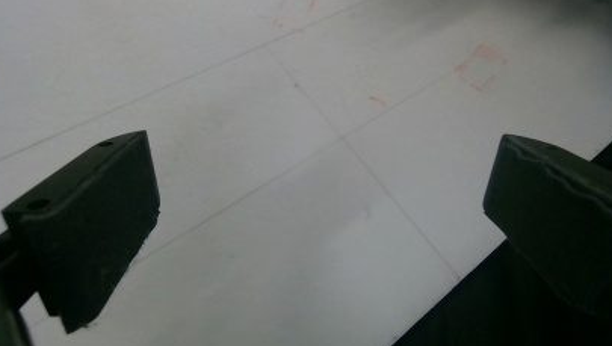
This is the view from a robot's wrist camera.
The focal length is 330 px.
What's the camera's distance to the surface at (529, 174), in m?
0.074 meters

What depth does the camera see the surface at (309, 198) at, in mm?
194 millimeters

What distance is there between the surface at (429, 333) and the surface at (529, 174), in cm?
13.0 centimeters

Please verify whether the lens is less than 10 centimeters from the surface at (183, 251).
no

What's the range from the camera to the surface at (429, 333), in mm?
172 millimeters

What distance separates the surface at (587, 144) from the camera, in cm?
24.1 centimeters

